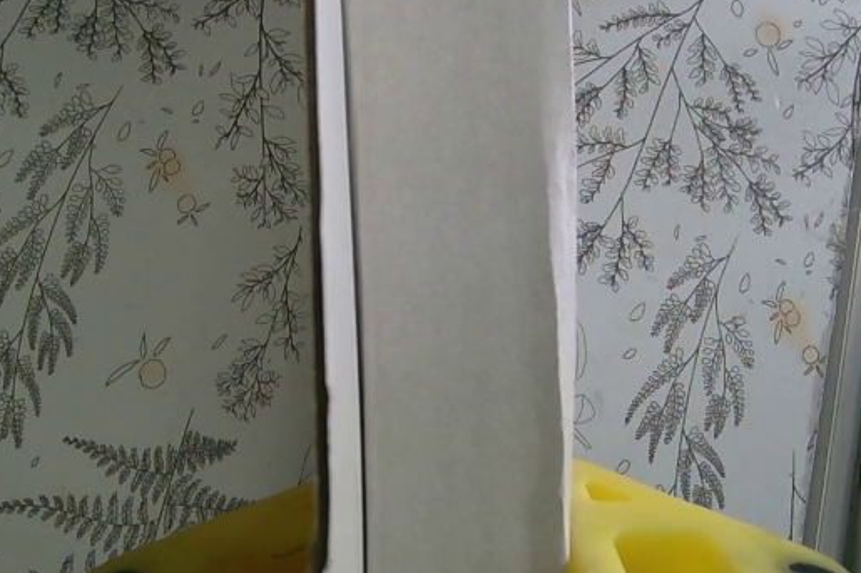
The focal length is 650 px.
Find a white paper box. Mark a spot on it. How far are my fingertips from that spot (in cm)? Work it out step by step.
Where the fingertips would meet: at (462, 496), depth ~ 9.4 cm
White paper box: at (445, 192), depth ~ 6.8 cm
Forward = object depth - fingertip depth = 6.8 - 9.4 = -2.6 cm
Right of the fingertips ~ -0.2 cm
Down from the fingertips ~ -4.1 cm
Straight-line distance = sqrt(forward**2 + right**2 + down**2) = sqrt((-2.6)**2 + (-0.2)**2 + (-4.1)**2) = 4.9 cm
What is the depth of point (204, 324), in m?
0.20
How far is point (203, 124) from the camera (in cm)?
20.4
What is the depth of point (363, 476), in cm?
6.5
